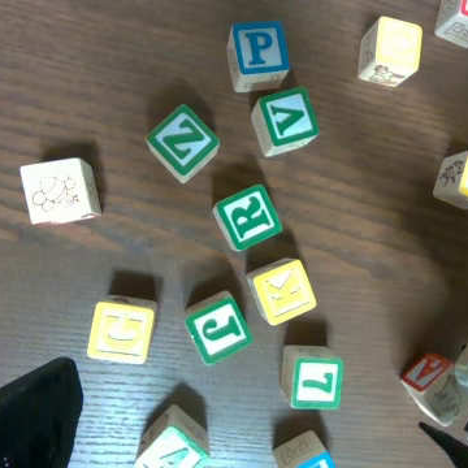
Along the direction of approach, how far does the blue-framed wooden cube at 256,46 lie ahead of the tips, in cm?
approx. 19.5 centimeters
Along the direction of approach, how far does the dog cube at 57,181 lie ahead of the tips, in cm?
approx. 13.7 centimeters
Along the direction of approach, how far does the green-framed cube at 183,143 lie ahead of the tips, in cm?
approx. 16.0 centimeters
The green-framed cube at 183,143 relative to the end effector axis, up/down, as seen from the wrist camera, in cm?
1.5 centimeters up
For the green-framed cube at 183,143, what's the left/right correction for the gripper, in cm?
5.3 centimeters to the left
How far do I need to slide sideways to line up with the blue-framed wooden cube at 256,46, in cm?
1.4 centimeters to the left
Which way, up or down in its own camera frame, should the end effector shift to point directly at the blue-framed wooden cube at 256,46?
up
